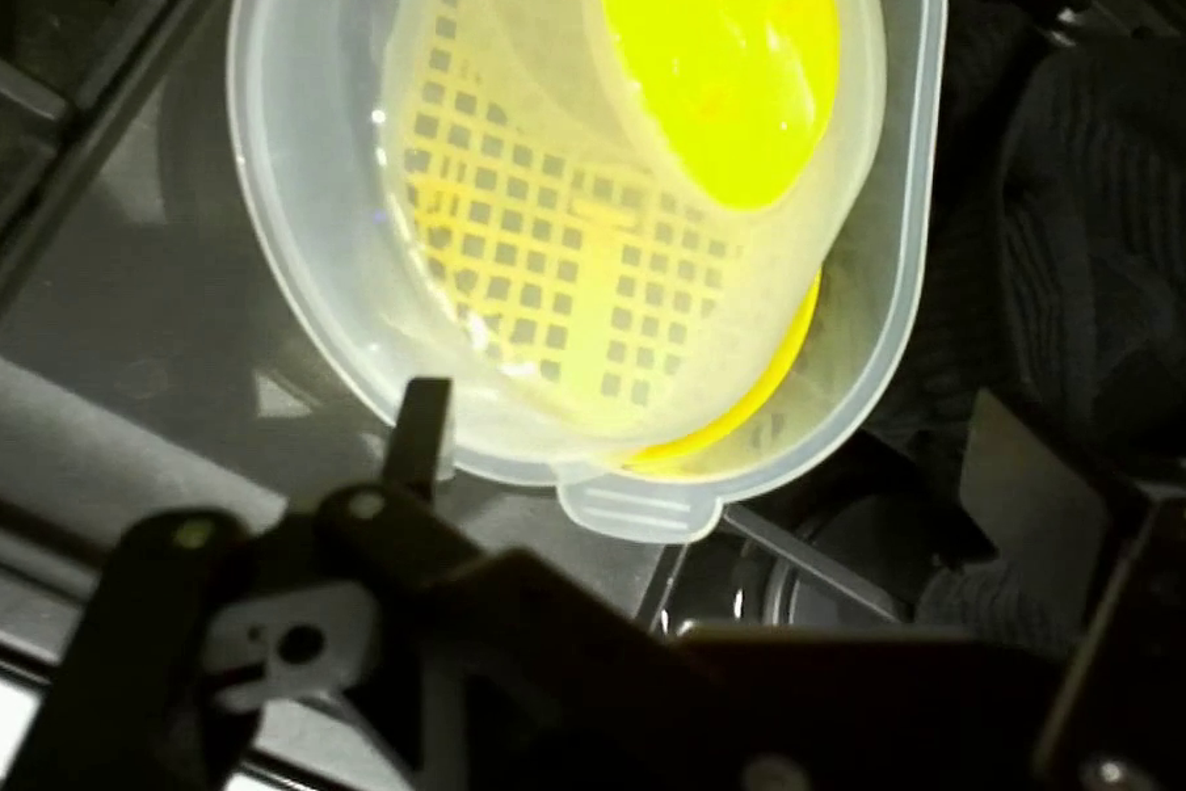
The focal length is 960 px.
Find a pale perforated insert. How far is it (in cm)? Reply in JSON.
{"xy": [577, 270], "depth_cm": 22.4}
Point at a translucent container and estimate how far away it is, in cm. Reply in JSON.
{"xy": [672, 310], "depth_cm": 23.3}
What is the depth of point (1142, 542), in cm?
11.0
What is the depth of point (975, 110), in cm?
36.0
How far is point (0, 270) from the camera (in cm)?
25.9
